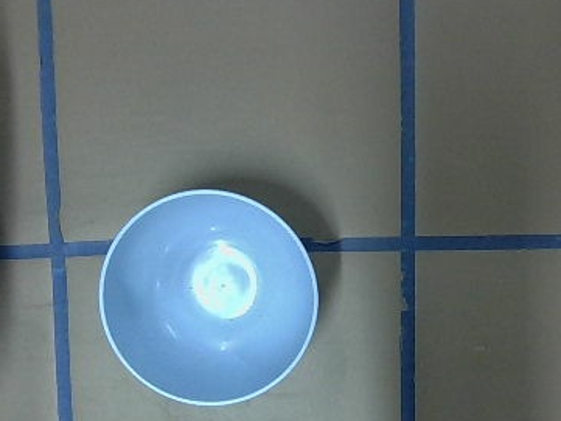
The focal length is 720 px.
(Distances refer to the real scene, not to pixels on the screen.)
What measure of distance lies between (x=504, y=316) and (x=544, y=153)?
0.112 meters

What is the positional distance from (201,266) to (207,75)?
0.417 feet

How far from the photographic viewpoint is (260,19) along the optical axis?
483mm

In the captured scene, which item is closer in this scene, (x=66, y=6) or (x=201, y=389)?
(x=201, y=389)

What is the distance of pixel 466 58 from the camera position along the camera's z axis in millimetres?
472

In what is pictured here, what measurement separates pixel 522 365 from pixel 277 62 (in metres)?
0.263

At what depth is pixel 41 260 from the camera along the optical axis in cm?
50.3

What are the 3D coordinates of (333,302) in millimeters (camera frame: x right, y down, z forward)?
(36, 63, 489)

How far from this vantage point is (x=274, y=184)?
48.9 centimetres

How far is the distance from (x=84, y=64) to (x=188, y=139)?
84 millimetres

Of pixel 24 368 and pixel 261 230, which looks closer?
pixel 261 230

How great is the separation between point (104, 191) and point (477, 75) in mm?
261

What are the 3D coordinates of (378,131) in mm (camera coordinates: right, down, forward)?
(65, -52, 480)

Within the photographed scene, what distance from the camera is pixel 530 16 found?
46.8 cm

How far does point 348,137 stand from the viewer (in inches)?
18.97

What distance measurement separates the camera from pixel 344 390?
1.608 ft

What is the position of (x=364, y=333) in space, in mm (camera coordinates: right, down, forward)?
(57, 84, 487)

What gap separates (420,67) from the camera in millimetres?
475

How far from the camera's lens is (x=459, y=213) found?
477 mm

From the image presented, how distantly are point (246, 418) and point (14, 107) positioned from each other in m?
0.263
